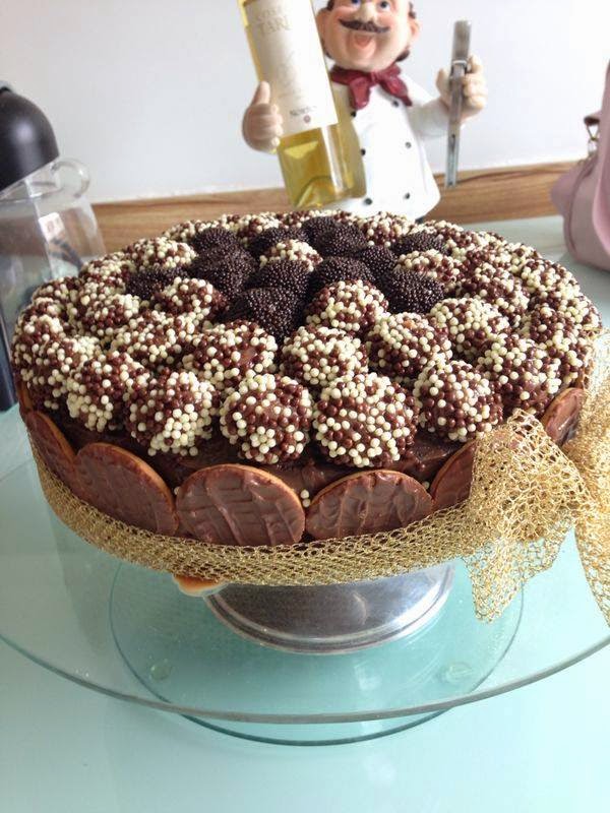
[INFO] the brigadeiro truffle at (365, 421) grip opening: 45 mm
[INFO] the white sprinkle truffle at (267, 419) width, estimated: 38 mm
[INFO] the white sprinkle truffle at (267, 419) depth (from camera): 533 mm
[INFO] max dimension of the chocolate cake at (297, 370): 268 mm
